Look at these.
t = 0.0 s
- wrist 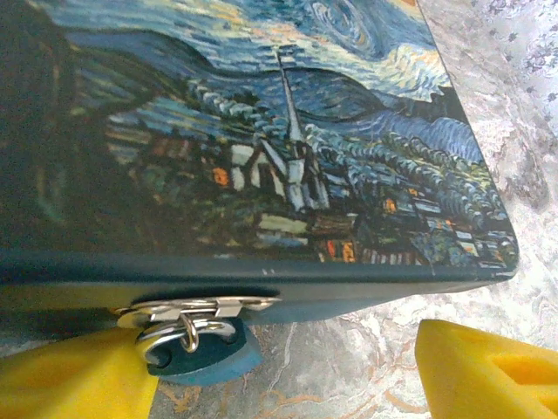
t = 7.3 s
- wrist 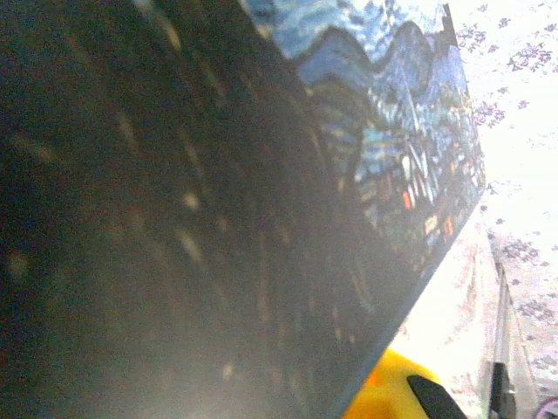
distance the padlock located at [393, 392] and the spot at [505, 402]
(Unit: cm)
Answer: 47.1 centimetres.
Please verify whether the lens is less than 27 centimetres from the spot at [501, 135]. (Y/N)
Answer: N.
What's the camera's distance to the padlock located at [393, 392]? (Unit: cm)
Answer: 5.7 centimetres.
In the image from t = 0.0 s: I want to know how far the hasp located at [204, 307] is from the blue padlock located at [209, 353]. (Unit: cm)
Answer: 1.9 centimetres.
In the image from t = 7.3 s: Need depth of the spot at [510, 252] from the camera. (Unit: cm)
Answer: 57.4 centimetres.
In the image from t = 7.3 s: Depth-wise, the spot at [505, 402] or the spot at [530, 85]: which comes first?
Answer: The spot at [505, 402].
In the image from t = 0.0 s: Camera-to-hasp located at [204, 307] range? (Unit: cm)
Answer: 6.6 centimetres.
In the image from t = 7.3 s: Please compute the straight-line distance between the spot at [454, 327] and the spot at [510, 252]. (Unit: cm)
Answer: 34.6 centimetres.
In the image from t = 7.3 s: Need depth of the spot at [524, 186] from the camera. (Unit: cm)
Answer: 52.6 centimetres.
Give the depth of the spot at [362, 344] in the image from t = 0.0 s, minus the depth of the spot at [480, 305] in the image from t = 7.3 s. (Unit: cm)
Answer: -26.3 centimetres.
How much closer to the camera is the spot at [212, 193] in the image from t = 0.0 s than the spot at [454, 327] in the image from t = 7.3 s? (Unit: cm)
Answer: 25.9 centimetres.
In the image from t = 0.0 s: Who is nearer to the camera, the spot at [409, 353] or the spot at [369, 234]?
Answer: The spot at [369, 234].
